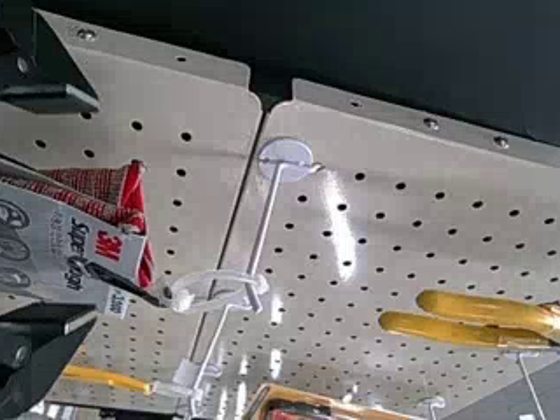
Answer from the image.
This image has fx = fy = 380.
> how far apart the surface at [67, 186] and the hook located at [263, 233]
9.9 cm
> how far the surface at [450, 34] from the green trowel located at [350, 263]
green trowel not visible
